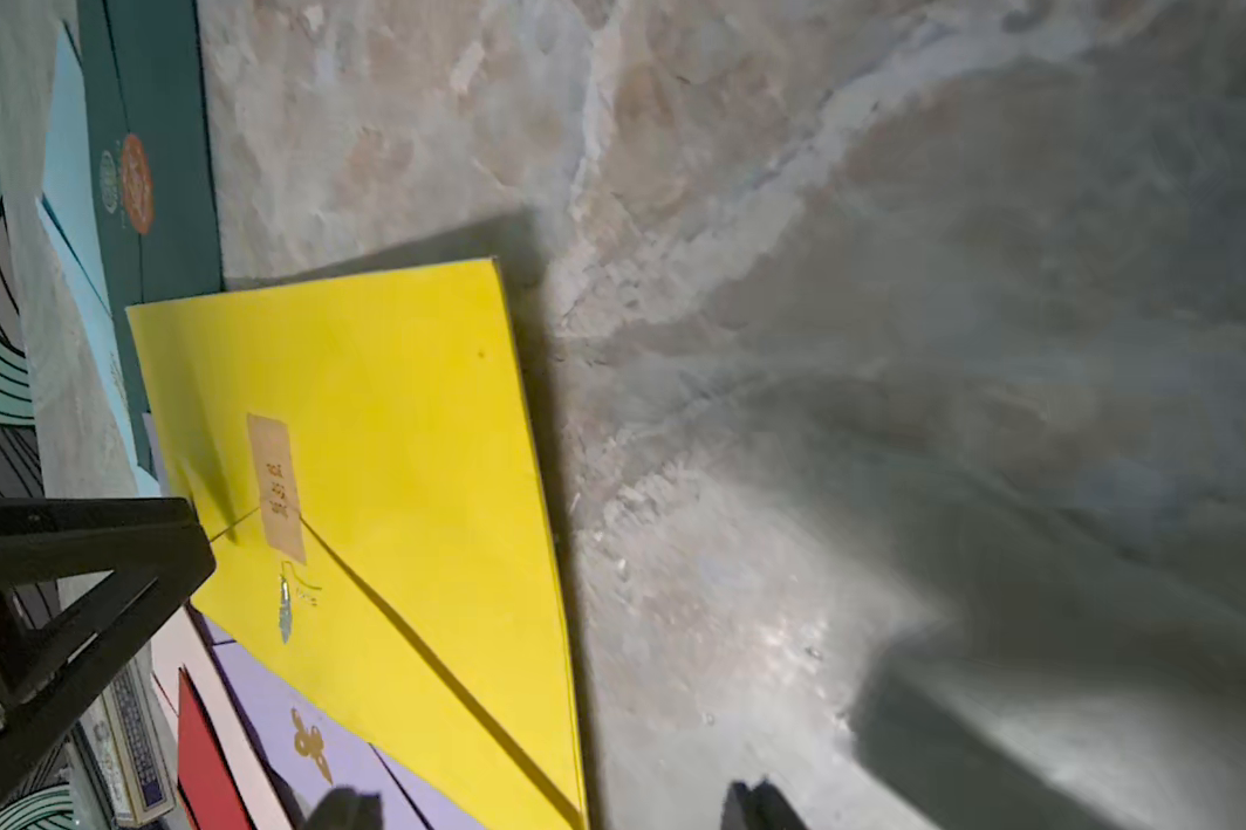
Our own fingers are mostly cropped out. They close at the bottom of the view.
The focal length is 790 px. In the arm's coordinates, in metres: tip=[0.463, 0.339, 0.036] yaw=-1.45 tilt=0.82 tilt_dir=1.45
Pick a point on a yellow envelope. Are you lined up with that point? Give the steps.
Yellow envelope: at (339, 397)
Where the gripper would land if it went straight down: (685, 710)
Gap right in the image ≈ -0.099 m
Gap up in the image ≈ 0.020 m
Image right, in the arm's axes = (cos(yaw), sin(yaw)) = (cos(-1.45), sin(-1.45)) = (0.121, -0.993)
Image up, in the arm's axes = (-sin(yaw), cos(yaw)) = (0.993, 0.121)
Move = gap right · image right + gap up · image up = -0.099 · (0.121, -0.993) + 0.020 · (0.993, 0.121) = (0.008, 0.101) m
Goal = tip + move = (0.463, 0.339) + (0.008, 0.101) = (0.471, 0.440) m
Length of the move = √(0.008² + 0.101²) = 0.101 m
Lined up (within 0.02 m)? 0.101 ≥ 0.02, so no
